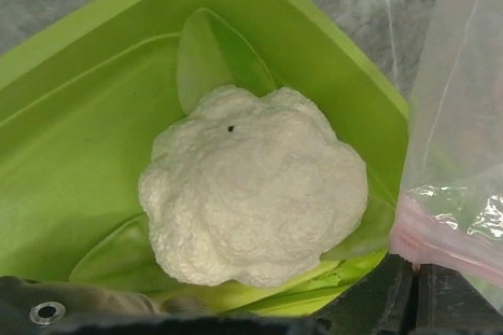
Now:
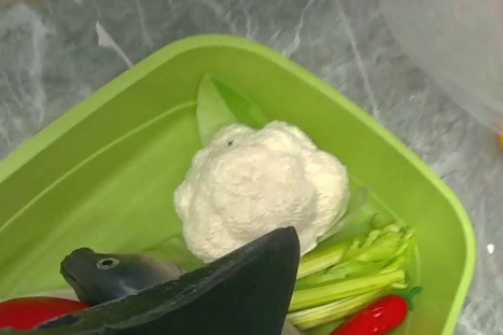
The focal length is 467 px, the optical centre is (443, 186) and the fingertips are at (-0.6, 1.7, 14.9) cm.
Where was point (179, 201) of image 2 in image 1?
[147, 195]
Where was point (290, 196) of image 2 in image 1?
[307, 221]
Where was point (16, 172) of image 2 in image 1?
out of view
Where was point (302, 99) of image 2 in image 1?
[316, 54]
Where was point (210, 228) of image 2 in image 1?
[194, 249]
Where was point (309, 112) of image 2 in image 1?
[323, 74]
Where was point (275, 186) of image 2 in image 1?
[288, 205]
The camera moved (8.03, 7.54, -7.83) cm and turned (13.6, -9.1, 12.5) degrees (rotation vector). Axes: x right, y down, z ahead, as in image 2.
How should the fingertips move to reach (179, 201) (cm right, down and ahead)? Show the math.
Same point in image 1: (147, 195)
Lens distortion: small
With the camera's turn undone = (147, 195) rotated by (-13.6, 9.1, -12.5) degrees = (251, 357)
Shift in y = 357 − 201 = 156 px
Pixels from centre = 357 − 186 = 171 px
Depth = (focal length × move down − pixels from centre × move ahead) / shift = (467 × 7.54 − 171 × (-7.83)) / 156 = (3521.18 − (-1338.93)) / 156 = 4860.11 / 156 = 31.2 cm
Right of the camera ≈ -17.8 cm
Down from the camera ≈ 1.1 cm
Offset = (right, down, depth) − fingertips = (-17.8, 1.1, 31.2) − (-0.6, 1.7, 14.9) = (-17.2, -0.6, 16.3) cm
Between the fingers? no
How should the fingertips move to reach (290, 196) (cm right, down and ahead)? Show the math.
Same point in image 1: (307, 221)
Lens distortion: small
With the camera's turn undone = (307, 221) rotated by (-13.6, 9.1, -12.5) degrees = (402, 355)
Shift in y = 355 − 196 = 159 px
Pixels from centre = 355 − 186 = 169 px
Depth = (focal length × move down − pixels from centre × move ahead) / shift = (467 × 7.54 − 169 × (-7.83)) / 159 = (3521.18 − (-1323.27)) / 159 = 4844.45 / 159 = 30.5 cm
Right of the camera = (x − centre x) × depth / focal length = (290 − 443) × 30.5 / 467 = -10.0 cm
Down from the camera = (y − centre y) × depth / focal length = (196 − 186) × 30.5 / 467 = 0.7 cm
Offset = (right, down, depth) − fingertips = (-10.0, 0.7, 30.5) − (-0.6, 1.7, 14.9) = (-9.4, -1.0, 15.6) cm
Between the fingers? no
